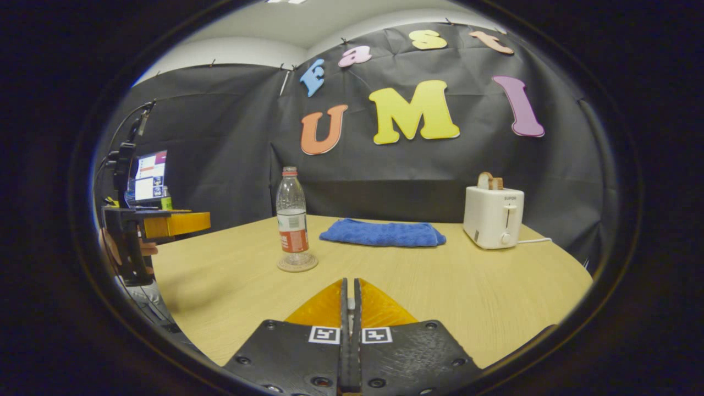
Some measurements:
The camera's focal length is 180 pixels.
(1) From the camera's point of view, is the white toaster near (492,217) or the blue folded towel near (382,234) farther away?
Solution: the blue folded towel
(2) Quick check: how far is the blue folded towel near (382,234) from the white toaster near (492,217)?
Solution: 11.8 in
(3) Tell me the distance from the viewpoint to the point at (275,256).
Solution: 14.7 in
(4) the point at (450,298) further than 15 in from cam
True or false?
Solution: false
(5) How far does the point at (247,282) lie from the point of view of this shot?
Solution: 9.5 in
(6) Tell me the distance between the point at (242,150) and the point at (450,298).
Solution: 49.6 in
